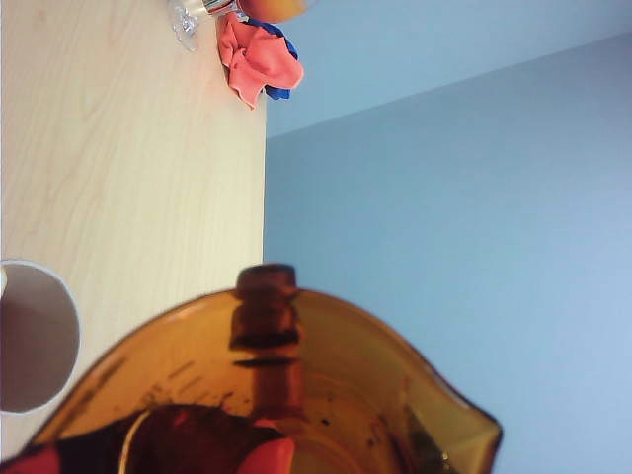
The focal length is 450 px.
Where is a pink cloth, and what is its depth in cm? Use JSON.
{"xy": [258, 58], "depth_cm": 79.2}
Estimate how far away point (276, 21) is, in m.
0.64
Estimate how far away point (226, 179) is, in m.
0.69
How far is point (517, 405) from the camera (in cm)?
150.8
